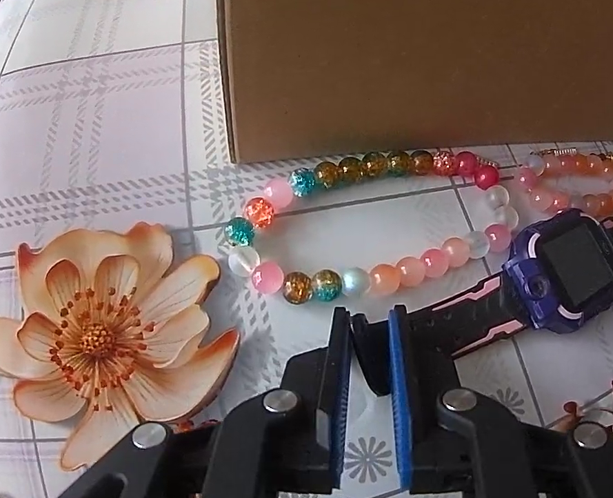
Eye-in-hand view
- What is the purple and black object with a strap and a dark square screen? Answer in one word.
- Smartwatch
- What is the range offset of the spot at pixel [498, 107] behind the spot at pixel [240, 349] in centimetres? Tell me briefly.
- I'd say 2.0 cm.
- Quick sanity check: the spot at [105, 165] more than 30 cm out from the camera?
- no
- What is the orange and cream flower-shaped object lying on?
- It is lying on the pale surface with a plaid pattern.
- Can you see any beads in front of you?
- Yes, there are colourful beads in view.
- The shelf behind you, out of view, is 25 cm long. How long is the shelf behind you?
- The shelf behind you is 25 cm long.
